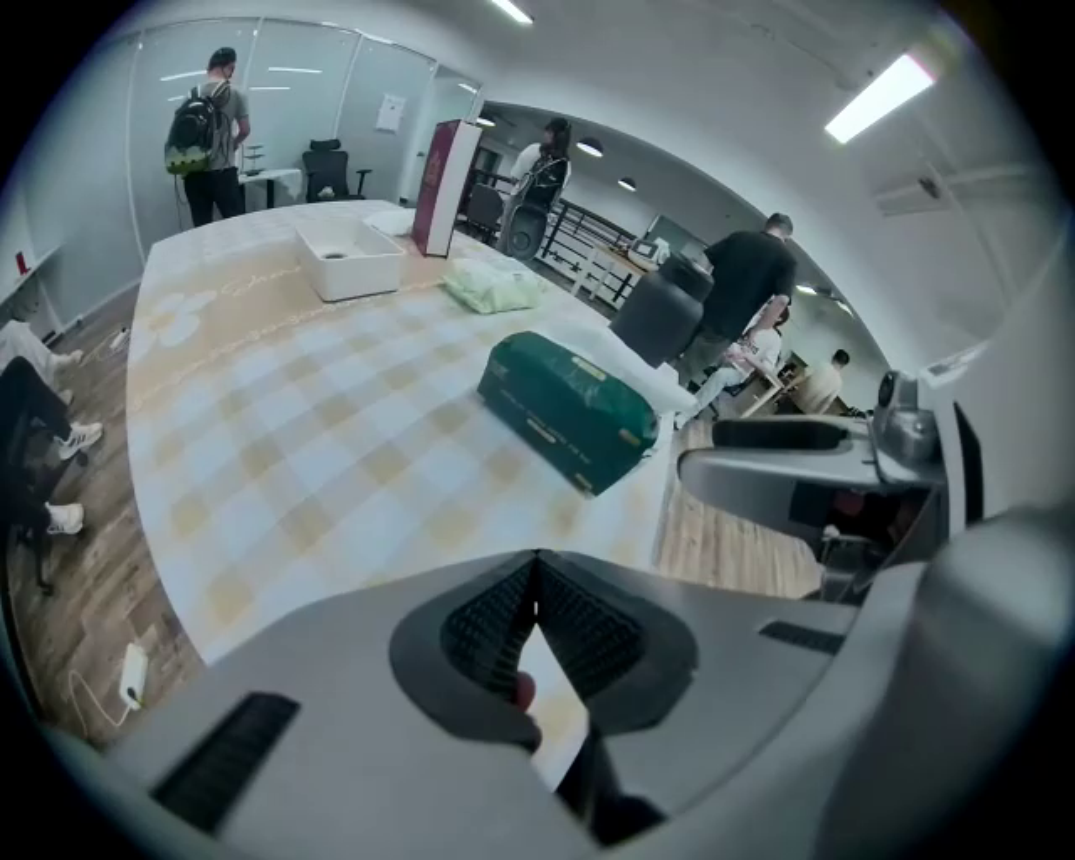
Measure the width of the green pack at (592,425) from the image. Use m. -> Around 0.093 metres, I'd say.
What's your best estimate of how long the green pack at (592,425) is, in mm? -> About 156 millimetres, I think.
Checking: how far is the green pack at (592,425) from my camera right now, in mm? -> 202 millimetres.
